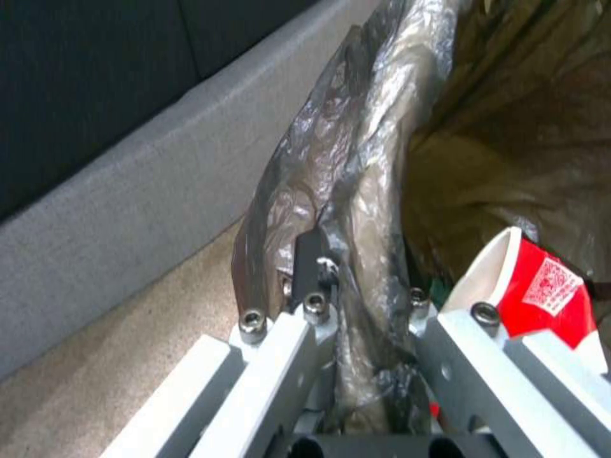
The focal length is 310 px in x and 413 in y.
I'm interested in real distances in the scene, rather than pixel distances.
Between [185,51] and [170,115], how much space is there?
62mm

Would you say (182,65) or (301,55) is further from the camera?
(301,55)

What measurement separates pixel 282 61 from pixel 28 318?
434 millimetres

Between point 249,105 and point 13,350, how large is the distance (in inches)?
15.85

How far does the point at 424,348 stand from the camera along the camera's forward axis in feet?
0.32

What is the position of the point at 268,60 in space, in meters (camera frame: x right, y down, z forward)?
(-0.054, -0.190, 0.461)

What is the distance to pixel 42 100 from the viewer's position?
291mm

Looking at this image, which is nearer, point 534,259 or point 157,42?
point 534,259

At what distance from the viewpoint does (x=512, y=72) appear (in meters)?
0.20

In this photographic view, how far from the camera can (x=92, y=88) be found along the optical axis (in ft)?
1.04

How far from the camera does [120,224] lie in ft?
1.32

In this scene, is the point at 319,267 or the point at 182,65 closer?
the point at 319,267

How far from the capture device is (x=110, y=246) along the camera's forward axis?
0.41m

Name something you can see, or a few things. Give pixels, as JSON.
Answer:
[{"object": "folded bag liner", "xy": [357, 210]}]

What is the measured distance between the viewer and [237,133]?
1.517 ft

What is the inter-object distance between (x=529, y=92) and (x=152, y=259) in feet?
1.55

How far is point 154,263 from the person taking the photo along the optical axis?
0.47 meters

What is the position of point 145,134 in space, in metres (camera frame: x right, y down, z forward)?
(-0.196, -0.088, 0.378)
